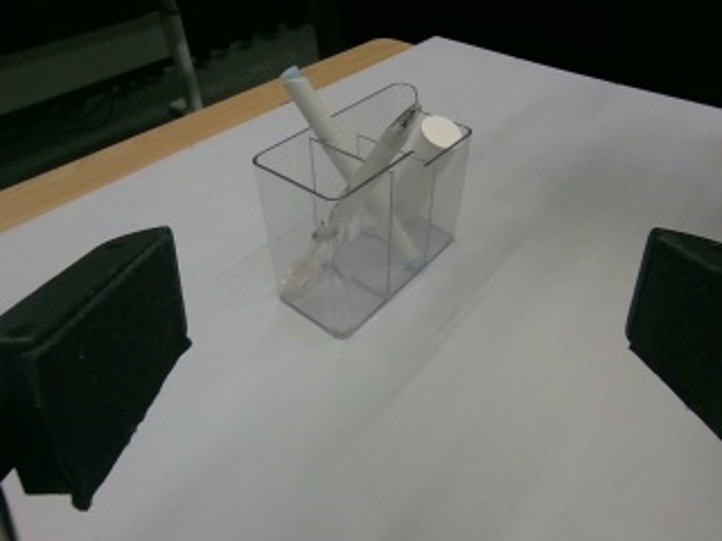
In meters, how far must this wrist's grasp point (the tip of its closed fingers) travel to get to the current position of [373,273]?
0.170

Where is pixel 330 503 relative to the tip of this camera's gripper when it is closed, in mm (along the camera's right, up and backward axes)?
(-26, -99, -108)

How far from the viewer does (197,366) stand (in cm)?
27.9

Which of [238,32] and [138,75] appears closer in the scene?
[138,75]

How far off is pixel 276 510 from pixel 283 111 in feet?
1.343

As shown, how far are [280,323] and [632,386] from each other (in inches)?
7.99

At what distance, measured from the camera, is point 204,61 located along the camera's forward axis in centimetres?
243.2

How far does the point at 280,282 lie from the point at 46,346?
0.242 metres

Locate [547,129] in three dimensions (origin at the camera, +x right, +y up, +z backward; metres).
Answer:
(0.185, 0.140, -0.480)

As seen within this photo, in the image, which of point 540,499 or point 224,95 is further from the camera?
point 224,95

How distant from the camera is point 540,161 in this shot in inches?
17.21

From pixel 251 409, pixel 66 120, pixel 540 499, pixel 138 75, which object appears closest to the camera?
pixel 540 499

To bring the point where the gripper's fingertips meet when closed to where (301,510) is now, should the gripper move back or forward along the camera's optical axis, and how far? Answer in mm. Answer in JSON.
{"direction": "forward", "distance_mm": 107}

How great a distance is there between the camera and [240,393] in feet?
0.871

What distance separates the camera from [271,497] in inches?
8.81

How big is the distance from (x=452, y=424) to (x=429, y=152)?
6.79 inches

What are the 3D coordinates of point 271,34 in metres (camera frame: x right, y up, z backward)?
(-0.492, 1.308, -2.702)

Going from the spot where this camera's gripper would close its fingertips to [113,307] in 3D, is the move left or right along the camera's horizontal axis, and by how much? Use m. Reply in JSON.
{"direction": "left", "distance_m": 0.048}

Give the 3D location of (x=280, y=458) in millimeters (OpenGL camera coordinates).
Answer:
(-39, -91, -237)

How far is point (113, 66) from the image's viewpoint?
5.434 ft

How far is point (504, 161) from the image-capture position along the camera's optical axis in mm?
439

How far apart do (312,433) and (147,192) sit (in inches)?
10.58

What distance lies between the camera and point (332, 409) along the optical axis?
0.257 meters

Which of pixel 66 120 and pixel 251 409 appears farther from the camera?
pixel 66 120

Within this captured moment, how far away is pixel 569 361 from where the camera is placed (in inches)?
10.85

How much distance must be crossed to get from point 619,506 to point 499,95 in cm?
44.4

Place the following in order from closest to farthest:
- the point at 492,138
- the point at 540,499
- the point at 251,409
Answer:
1. the point at 540,499
2. the point at 251,409
3. the point at 492,138
